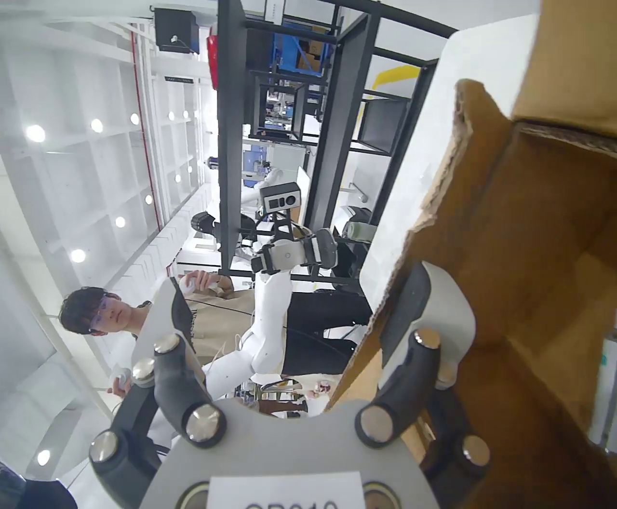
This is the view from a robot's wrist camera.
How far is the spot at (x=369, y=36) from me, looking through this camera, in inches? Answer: The depth is 20.3 inches.
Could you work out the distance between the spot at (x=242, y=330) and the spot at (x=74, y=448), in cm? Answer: I'd say 471.6 centimetres.
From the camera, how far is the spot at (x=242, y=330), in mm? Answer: Maybe 871 millimetres.
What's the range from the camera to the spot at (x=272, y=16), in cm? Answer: It's 246.6 centimetres away.
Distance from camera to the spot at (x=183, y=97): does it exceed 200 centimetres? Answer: yes
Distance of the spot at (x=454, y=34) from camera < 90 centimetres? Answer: yes
